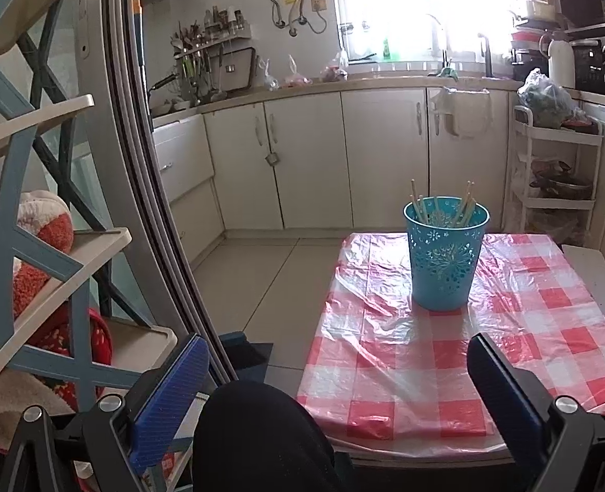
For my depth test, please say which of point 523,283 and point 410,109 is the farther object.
Point 410,109 is the more distant one.
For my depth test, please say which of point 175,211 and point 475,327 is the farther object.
Point 175,211 is the more distant one.
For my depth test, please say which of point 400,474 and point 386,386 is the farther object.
Point 400,474 is the more distant one.
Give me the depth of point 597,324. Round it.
Approximately 35cm.
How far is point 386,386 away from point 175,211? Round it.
Somewhere around 129cm.
